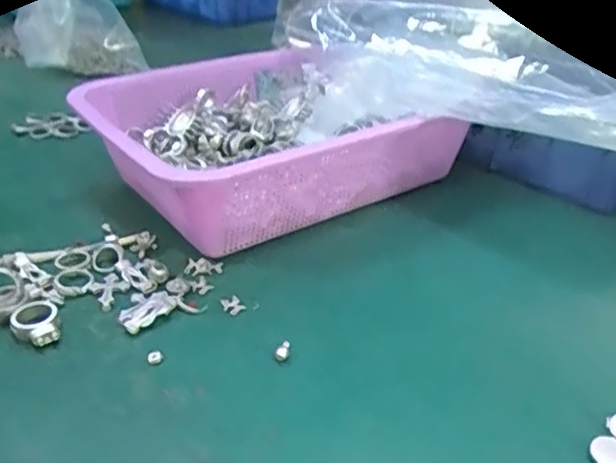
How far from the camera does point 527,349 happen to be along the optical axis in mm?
350

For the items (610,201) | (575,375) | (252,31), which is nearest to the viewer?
(575,375)

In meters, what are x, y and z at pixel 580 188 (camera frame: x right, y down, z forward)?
(0.221, -0.035, 0.491)

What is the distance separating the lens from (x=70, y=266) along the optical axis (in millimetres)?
407

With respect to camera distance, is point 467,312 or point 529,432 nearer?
point 529,432

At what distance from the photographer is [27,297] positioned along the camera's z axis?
36.5 centimetres

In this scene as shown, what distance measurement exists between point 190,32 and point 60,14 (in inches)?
11.62

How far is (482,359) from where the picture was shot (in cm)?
34.2

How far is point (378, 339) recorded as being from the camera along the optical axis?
357 millimetres

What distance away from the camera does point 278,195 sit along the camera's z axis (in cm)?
41.5

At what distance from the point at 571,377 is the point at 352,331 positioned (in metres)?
0.12

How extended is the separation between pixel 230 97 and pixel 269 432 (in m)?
0.35

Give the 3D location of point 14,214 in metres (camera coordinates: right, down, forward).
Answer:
(-0.223, -0.013, 0.460)

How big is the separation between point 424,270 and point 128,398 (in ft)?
0.68

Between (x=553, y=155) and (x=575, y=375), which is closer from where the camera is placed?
(x=575, y=375)

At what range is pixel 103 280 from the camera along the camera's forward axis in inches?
15.52

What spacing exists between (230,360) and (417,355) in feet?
0.35

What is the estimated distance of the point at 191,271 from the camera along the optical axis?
0.40 metres

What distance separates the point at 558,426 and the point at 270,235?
0.22 m

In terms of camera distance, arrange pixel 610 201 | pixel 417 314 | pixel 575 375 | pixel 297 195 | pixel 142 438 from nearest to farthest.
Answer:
pixel 142 438 → pixel 575 375 → pixel 417 314 → pixel 297 195 → pixel 610 201

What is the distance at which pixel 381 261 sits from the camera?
42.3cm

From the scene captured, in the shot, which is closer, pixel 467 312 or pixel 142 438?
pixel 142 438

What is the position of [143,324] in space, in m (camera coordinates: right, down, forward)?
(-0.098, 0.055, 0.360)
